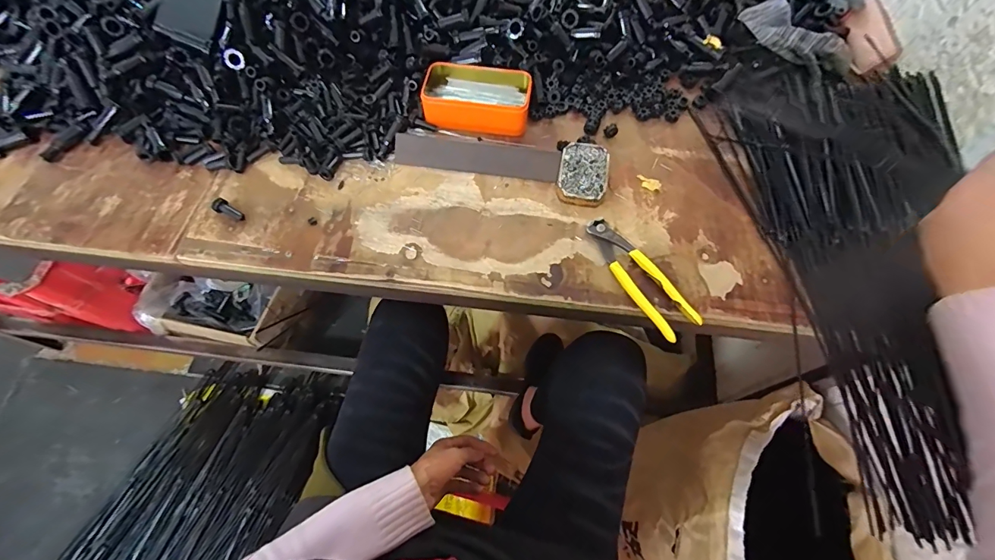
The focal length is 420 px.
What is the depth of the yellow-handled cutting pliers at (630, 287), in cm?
49.3
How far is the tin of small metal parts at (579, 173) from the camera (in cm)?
54.9
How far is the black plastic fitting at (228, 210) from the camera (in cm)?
52.6
